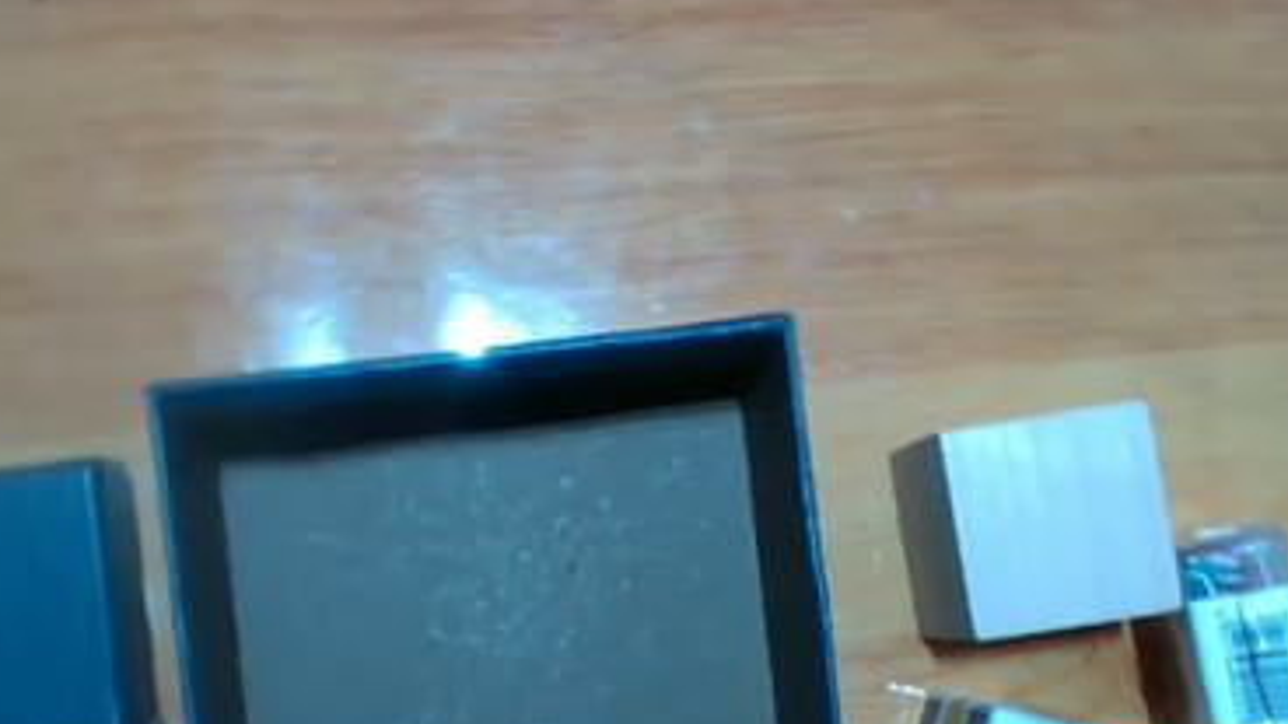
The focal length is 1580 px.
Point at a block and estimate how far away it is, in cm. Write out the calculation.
Location: (1034, 519)
Endpoints: (904, 548), (1166, 504)
Size in the image = √((1166 - 904)² + (548 - 504)²) = 266 px
True size ≈ 6.4 cm
Distance = focal length · true size / size in the image = 1580 · 6.4 / 266 = 38.0 cm
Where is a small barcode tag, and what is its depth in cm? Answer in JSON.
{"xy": [1254, 627], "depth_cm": 36.7}
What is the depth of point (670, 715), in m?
0.42
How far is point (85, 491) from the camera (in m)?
0.39
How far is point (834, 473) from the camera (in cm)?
42.2
